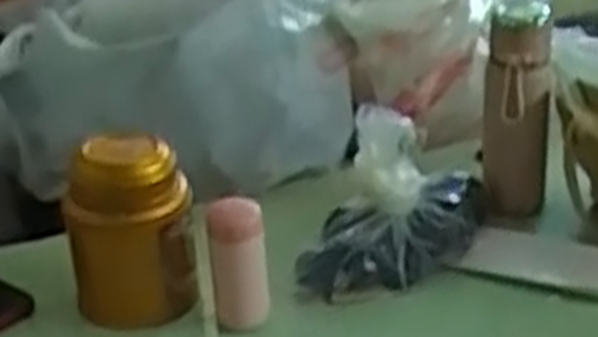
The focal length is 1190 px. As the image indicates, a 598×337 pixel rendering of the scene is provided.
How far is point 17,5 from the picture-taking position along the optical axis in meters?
1.79

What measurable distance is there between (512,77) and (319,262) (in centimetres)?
26.9

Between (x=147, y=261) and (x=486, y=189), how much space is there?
388 millimetres

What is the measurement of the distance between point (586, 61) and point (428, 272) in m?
0.49

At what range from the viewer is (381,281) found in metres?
1.14

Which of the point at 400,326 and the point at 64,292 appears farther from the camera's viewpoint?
the point at 64,292

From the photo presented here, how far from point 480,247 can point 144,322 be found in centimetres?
34.2

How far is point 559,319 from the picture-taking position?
1.10 meters

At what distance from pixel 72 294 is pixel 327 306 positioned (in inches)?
11.19

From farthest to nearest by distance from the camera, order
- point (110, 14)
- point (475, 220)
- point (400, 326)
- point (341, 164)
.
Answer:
point (110, 14)
point (341, 164)
point (475, 220)
point (400, 326)

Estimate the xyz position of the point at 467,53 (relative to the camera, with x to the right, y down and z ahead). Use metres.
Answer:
(0.209, -0.143, 1.463)

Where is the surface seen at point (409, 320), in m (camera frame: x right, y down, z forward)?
(0.103, 0.141, 1.095)

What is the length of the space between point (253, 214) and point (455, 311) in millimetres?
209

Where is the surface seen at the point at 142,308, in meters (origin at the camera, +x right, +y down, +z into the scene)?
(-0.152, 0.137, 1.174)

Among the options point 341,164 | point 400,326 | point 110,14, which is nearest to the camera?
point 400,326

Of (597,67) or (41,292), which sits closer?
(41,292)

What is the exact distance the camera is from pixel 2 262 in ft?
4.25

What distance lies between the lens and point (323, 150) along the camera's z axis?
1.37 metres

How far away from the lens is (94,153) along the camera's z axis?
3.650 feet

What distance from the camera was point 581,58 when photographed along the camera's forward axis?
150.7 centimetres

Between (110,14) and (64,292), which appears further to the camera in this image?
(110,14)

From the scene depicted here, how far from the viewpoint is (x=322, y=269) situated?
1153 mm

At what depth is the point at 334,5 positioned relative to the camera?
1533 mm
